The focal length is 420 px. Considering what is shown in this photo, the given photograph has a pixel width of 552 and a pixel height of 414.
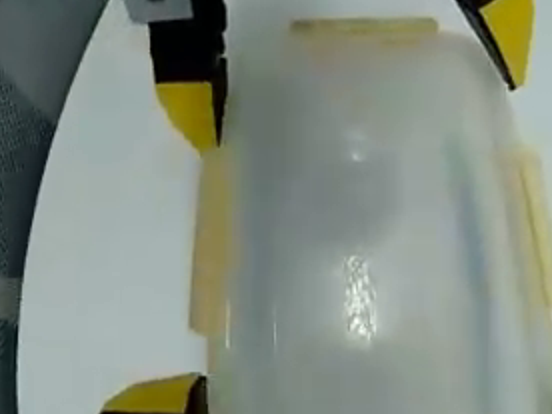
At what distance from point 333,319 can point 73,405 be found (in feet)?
0.499

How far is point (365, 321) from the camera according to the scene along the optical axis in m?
0.175

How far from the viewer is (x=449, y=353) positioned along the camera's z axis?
163 millimetres

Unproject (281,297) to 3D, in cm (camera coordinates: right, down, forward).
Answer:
(0.1, 4.1, 18.9)

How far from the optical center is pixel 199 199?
0.223 meters

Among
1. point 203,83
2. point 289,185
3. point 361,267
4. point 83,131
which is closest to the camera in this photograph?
point 203,83

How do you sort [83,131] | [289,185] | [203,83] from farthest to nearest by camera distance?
[83,131]
[289,185]
[203,83]

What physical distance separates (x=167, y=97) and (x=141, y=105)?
0.391ft

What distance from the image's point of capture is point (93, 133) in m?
0.255

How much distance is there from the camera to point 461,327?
0.166 meters

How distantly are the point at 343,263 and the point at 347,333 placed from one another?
0.106 ft

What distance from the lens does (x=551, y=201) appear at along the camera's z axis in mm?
189

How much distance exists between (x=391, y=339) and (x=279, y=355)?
0.163ft

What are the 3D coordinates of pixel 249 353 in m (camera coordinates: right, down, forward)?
(-0.014, 0.066, 0.185)

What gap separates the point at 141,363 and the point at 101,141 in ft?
0.444

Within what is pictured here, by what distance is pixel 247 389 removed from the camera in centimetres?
17.9

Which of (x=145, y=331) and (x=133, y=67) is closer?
(x=145, y=331)

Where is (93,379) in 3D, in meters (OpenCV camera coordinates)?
(-0.102, 0.090, 0.198)

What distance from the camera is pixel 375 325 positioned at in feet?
0.569

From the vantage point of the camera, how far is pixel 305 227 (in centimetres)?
19.9

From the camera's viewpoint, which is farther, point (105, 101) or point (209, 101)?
point (105, 101)

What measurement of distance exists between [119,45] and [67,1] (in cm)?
8.2

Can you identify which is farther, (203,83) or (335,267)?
(335,267)
